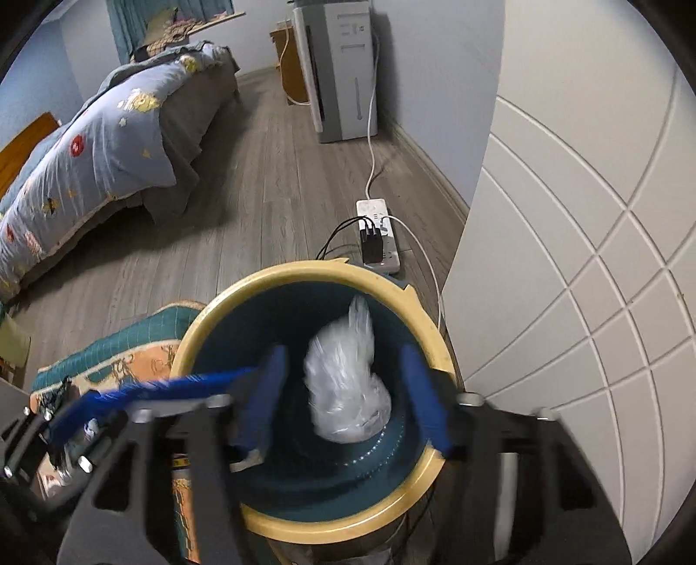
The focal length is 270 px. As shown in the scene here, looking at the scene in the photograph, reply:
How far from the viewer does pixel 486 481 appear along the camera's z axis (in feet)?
0.141

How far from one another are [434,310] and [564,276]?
361mm

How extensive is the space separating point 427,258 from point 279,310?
1.347 feet

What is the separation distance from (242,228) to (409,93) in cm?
65.5

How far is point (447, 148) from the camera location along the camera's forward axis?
575 mm

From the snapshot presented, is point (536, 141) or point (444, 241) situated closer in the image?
point (536, 141)

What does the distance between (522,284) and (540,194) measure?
97 mm

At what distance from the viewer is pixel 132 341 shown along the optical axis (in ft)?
0.829

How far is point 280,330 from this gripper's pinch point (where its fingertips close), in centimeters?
19.4

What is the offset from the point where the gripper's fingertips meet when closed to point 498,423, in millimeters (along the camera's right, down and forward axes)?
(46, 6, -66)

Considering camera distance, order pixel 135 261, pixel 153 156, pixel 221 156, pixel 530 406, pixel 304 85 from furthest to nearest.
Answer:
1. pixel 304 85
2. pixel 221 156
3. pixel 135 261
4. pixel 153 156
5. pixel 530 406

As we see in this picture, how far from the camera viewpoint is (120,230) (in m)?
0.826

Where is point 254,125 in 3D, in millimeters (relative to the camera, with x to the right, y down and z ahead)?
(-478, -840, 1177)

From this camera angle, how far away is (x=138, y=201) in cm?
65.7

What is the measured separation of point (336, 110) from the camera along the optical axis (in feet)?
2.740

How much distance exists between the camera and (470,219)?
0.319 metres

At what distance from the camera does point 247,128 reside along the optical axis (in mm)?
1164

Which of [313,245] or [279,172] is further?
[279,172]

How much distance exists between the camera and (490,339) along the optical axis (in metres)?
0.317

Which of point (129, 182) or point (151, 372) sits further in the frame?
point (129, 182)

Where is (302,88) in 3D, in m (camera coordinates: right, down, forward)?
(-0.245, -1.128, 1.222)

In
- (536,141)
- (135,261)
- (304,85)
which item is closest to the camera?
(536,141)

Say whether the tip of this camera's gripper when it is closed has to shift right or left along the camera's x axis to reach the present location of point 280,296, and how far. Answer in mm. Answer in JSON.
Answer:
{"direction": "left", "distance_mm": 68}

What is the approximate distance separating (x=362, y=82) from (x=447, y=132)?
44.3 cm

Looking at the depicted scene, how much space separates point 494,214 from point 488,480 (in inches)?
11.11

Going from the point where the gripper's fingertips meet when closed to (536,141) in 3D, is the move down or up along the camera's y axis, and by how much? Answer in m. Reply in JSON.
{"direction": "up", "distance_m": 0.157}

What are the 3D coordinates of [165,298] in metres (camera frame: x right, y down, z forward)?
(-0.488, 0.039, 0.608)
